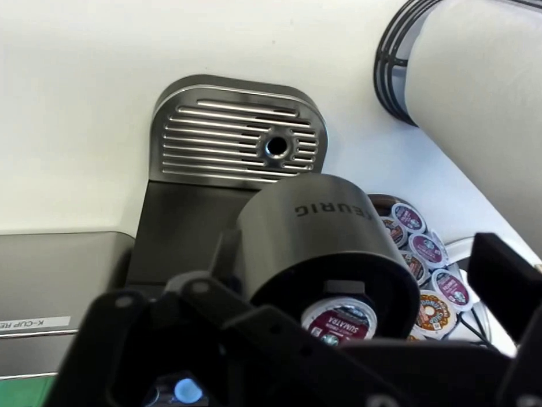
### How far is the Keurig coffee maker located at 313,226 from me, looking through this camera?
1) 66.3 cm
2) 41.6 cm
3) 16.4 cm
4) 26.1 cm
4

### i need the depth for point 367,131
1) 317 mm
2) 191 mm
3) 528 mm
3

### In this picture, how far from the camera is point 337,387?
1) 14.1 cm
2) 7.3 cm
2

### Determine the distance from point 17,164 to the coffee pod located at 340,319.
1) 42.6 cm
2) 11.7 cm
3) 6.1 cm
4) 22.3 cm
1

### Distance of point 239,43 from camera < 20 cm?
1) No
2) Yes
1

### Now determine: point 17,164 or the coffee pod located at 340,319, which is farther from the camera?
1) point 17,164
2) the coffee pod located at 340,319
1

